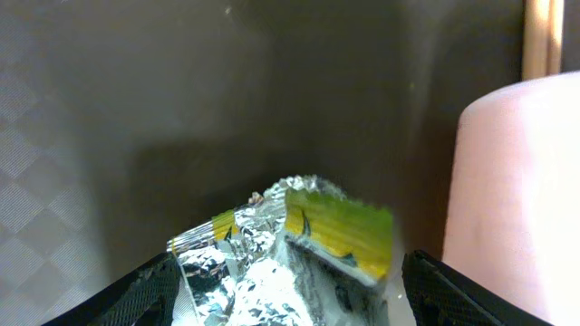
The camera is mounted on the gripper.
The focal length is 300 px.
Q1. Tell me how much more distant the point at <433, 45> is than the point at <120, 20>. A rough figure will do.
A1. My estimate is 25 millimeters.

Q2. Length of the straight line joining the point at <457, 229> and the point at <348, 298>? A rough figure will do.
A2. roughly 46 millimeters

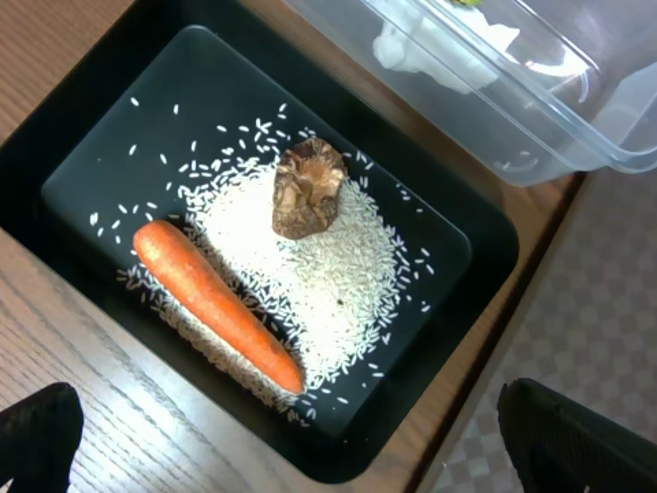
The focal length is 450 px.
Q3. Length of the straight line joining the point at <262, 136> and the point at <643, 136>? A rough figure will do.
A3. roughly 208 millimeters

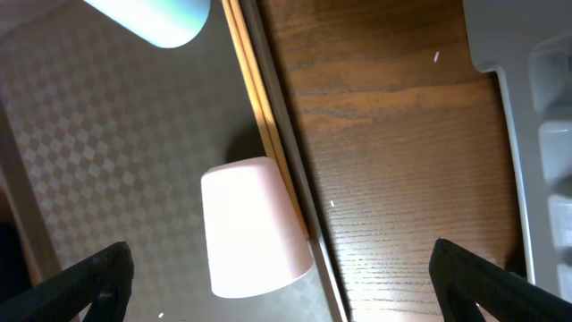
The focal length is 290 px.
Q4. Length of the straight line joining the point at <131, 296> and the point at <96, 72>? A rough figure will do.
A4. roughly 224 millimeters

